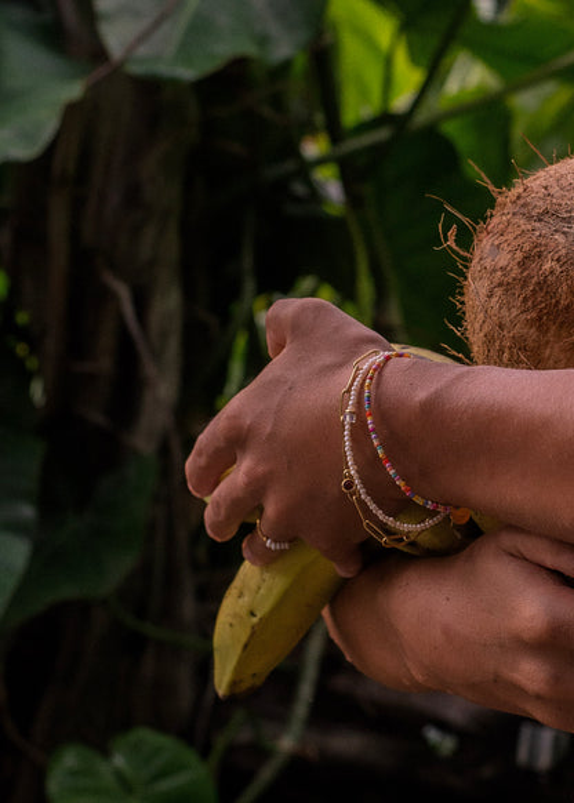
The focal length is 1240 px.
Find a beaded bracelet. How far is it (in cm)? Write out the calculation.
Location: (351, 468)
Endpoints: (355, 360), (389, 545)
Size in pixels = sqrt((389 - 355)**2 + (545 - 360)**2) = 188 px
Actual size ~ 6.8 cm
Distance from the camera = focal length * actual size / size in pixels = 1240 * 6.8 / 188 = 44.9 cm
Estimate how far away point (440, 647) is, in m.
0.45
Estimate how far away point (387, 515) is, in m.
0.46
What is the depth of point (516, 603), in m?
0.43
